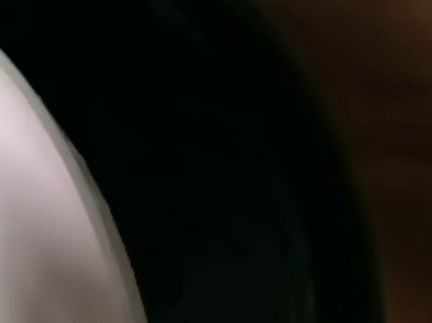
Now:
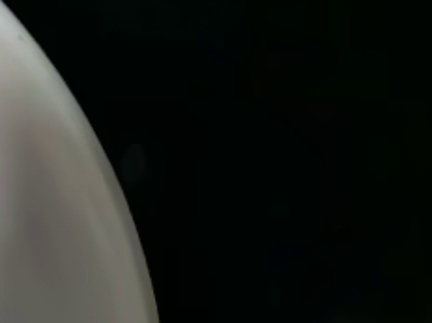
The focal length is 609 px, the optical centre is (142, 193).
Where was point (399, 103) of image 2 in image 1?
[236, 263]
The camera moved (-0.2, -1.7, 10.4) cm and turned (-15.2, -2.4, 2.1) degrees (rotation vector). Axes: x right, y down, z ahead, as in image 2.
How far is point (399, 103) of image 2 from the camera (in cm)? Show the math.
In image 1: (236, 263)
Lens distortion: small
Without the rotation = (236, 263) rotated by (15.2, 2.4, -2.1) degrees = (263, 96)
Disparity in x = 263 - 399 = -136 px
Pixels from centre = 263 - 142 = 121 px
Depth = (focal length * move right - pixels from centre * move ahead) / disparity = (609 * (-0.2) - 121 * 10.4) / (-136) = (-121.8 - 1258.4) / (-136) = -1380.2 / (-136) = 10.1 cm
